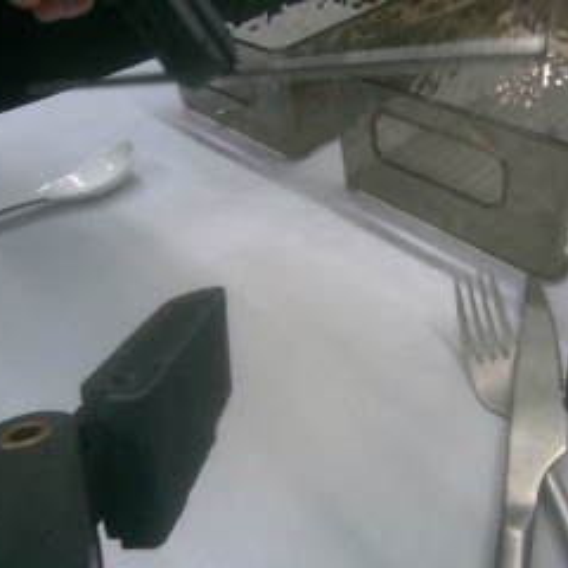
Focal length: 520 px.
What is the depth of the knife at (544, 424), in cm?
19.0
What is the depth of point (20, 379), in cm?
24.3
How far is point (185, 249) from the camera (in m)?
0.302
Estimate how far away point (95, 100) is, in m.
0.462
